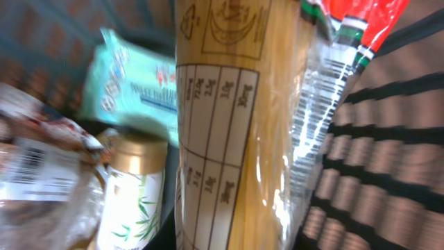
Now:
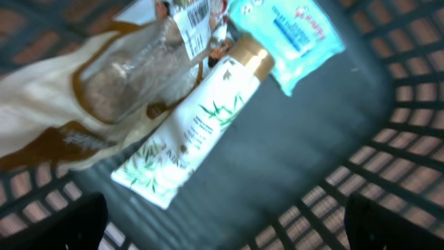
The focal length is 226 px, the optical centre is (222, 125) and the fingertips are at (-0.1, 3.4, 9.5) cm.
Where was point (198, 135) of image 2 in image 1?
out of view
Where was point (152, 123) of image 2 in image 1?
out of view
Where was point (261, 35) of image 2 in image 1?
[139, 119]
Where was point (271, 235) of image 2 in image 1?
out of view
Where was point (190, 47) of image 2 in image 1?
[53, 194]
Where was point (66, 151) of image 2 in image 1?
out of view
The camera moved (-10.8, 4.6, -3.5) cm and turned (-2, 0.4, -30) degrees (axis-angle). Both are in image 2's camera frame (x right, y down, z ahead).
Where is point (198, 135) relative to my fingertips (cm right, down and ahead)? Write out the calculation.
Same point in image 1: out of view, so can't triangulate
Depth by eye ≈ 23.0 cm
Right of the camera = (x − centre x) × depth ÷ focal length = (198 − 222) × 23.0 ÷ 226 = -2.4 cm
Down from the camera = (y − centre y) × depth ÷ focal length = (135 − 125) × 23.0 ÷ 226 = 1.0 cm
Offset = (right, down, depth) − fingertips = (-2.4, 1.0, 23.0) − (-0.1, 3.4, 9.5) = (-2.3, -2.4, 13.5) cm
Would the fingertips close on that exact spot? no
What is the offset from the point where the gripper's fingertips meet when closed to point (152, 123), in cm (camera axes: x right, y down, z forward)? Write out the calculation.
Same point in image 1: out of view, so can't triangulate
Depth by eye ≈ 26.1 cm
Right of the camera = (x − centre x) × depth ÷ focal length = (152 − 222) × 26.1 ÷ 226 = -8.1 cm
Down from the camera = (y − centre y) × depth ÷ focal length = (123 − 125) × 26.1 ÷ 226 = -0.2 cm
Offset = (right, down, depth) − fingertips = (-8.1, -0.2, 26.1) − (-0.1, 3.4, 9.5) = (-8.0, -3.6, 16.6) cm
Would the fingertips close on that exact spot? no
